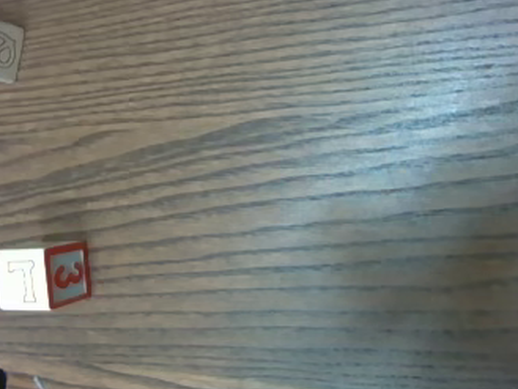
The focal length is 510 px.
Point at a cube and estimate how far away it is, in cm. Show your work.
Position in the image: (44, 274)
Opposite edges: (40, 247), (46, 308)
Span in pixels = √((46 - 40)² + (308 - 247)²) = 61 px
True span ≈ 2.9 cm
Depth = focal length × true span / span in pixels = 510 × 2.9 / 61 = 24.2 cm
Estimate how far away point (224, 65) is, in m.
0.232
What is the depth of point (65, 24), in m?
0.259
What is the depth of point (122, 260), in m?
0.257
